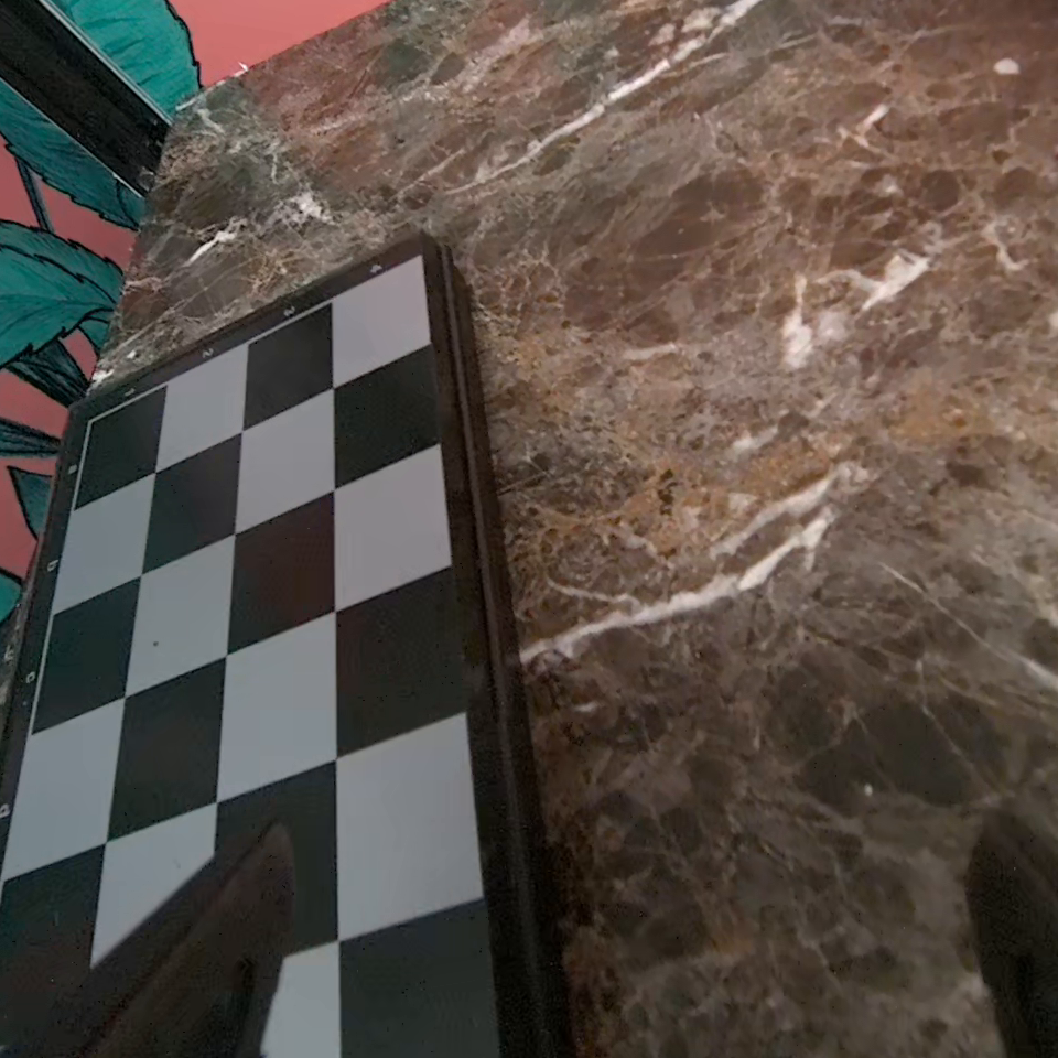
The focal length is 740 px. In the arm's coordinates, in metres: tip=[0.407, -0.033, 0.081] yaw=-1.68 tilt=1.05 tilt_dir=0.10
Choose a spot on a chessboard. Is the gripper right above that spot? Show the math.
Chessboard: pixel (276, 538)
Spot straight below the gripper: (748, 876)
Offset right in the picture ≈ -0.113 m
Offset up in the picture ≈ 0.073 m
Picture right, in the arm's axes = (cos(yaw), sin(yaw)) = (cos(-1.68), sin(-1.68)) = (-0.109, -0.994)
Picture up, in the arm's axes = (-sin(yaw), cos(yaw)) = (0.994, -0.109)
Move = offset right * picture right + offset up * picture up = -0.113 * (-0.109, -0.994) + 0.073 * (0.994, -0.109) = (0.085, 0.104) m
Goal = tip + move = (0.407, -0.033) + (0.085, 0.104) = (0.492, 0.071) m
Distance to move = sqrt(0.085^2 + 0.104^2) = 0.134 m
Lined up (within 0.02 m)? 0.134 >= 0.02, so no
